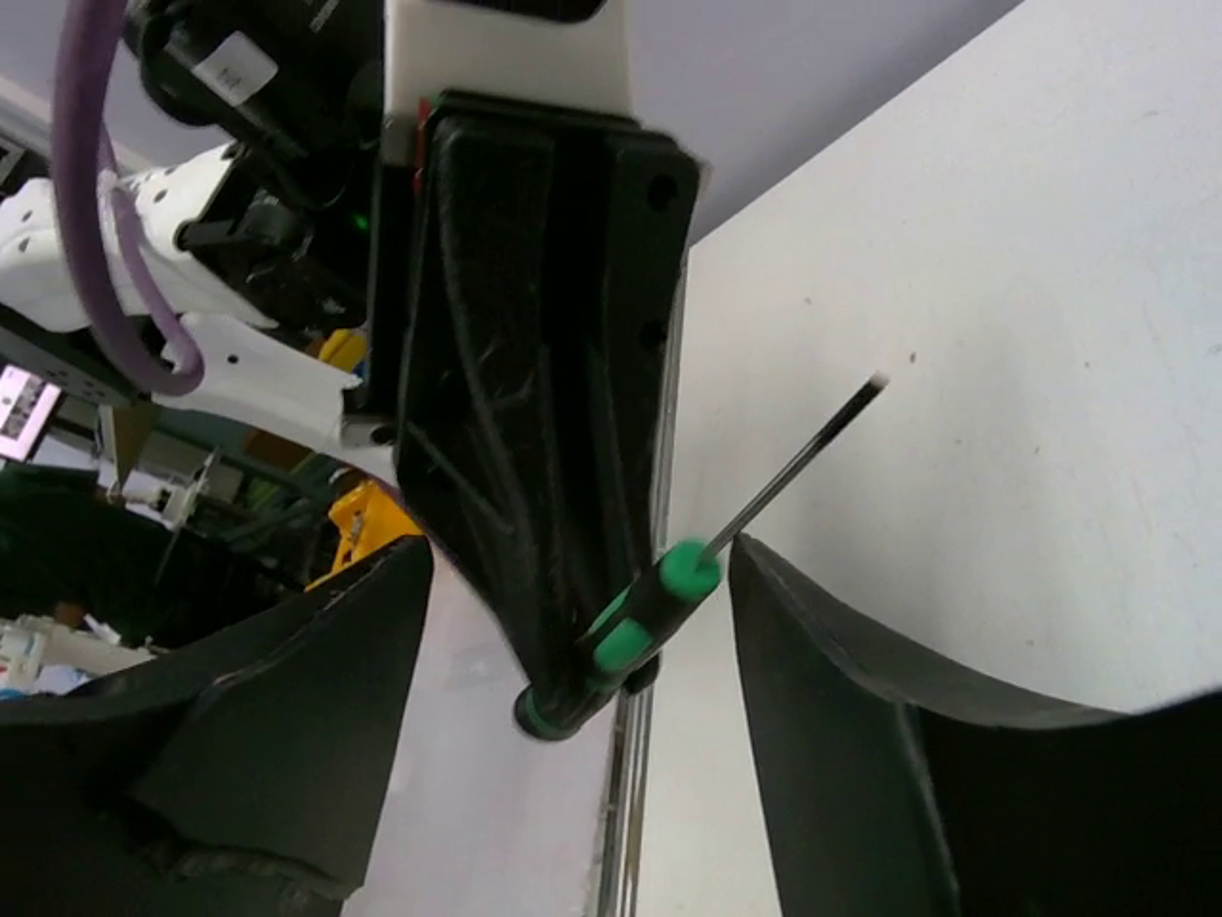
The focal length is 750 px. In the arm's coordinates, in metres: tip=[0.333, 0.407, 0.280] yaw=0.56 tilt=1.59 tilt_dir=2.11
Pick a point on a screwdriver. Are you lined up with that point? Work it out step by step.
Screwdriver: at (652, 610)
Spot straight below the gripper: (1094, 816)
Offset right in the picture ≈ 0.015 m, ignoring height (the point only appears left of the landing spot because of the viewpoint)
Offset up in the picture ≈ -0.018 m, ignoring height (the point only appears above the landing spot because of the viewpoint)
Picture right, in the arm's axes = (cos(yaw), sin(yaw)) = (cos(0.56), sin(0.56)) = (0.847, 0.531)
Picture up, in the arm's axes = (-sin(yaw), cos(yaw)) = (-0.531, 0.847)
Move = offset right × picture right + offset up × picture up = 0.015 × (0.847, 0.531) + (-0.018) × (-0.531, 0.847) = (0.022, -0.007) m
Target = tip + move = (0.333, 0.407) + (0.022, -0.007) = (0.355, 0.400) m
Length of the move = √(0.022² + (-0.007)²) = 0.023 m
Lined up (within 0.02 m)? 0.023 ≥ 0.02, so no
